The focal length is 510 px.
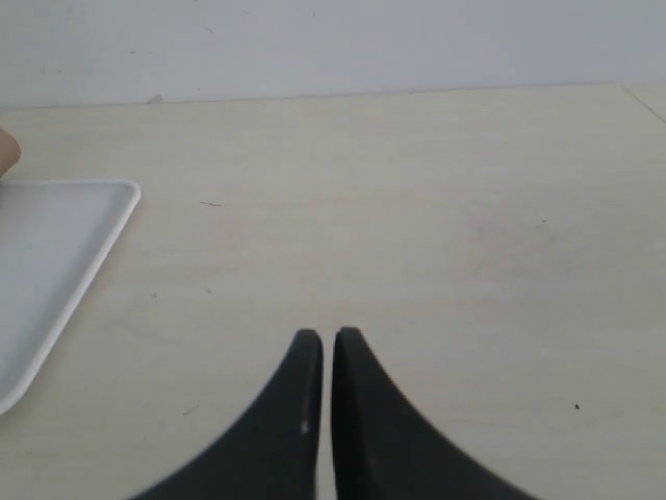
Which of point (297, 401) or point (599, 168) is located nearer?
point (297, 401)

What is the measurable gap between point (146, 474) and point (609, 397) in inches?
10.21

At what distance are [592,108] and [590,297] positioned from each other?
0.329 m

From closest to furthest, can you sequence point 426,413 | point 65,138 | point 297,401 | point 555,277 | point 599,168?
point 297,401, point 426,413, point 555,277, point 599,168, point 65,138

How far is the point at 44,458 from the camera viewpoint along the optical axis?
282 millimetres

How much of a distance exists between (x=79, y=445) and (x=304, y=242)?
210 millimetres

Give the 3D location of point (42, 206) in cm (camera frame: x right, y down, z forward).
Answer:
(-26.7, -2.0, 47.9)

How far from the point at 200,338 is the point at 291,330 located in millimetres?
62

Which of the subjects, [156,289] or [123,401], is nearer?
[123,401]

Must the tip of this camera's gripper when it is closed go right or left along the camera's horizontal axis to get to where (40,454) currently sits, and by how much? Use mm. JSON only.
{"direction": "left", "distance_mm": 159}

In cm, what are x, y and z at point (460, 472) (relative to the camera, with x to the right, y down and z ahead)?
(1.6, 3.1, 6.5)

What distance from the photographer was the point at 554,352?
0.323 m

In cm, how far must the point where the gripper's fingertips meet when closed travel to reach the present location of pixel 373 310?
24.1

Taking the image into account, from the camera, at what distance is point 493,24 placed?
614 mm

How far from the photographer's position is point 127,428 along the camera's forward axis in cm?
29.4

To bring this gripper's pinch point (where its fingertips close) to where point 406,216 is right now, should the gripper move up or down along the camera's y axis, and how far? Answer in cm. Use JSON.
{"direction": "up", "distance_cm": 4.2}

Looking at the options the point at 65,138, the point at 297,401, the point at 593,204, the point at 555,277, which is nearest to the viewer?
the point at 297,401

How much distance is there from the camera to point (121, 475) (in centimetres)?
27.3

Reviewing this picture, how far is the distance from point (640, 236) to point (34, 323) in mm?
457

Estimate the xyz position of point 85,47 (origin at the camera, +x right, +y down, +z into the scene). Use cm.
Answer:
(-29.8, -21.9, 62.8)

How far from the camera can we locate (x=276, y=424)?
0.077 meters

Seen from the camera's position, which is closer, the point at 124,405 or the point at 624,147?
the point at 124,405

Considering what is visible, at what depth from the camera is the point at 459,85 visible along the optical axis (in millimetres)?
662

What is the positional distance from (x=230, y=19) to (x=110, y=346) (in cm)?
41.8

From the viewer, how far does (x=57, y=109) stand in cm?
67.7

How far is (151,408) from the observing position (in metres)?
0.304

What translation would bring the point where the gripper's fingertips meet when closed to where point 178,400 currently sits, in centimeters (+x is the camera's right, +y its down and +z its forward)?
(-9.1, 7.1, 18.7)
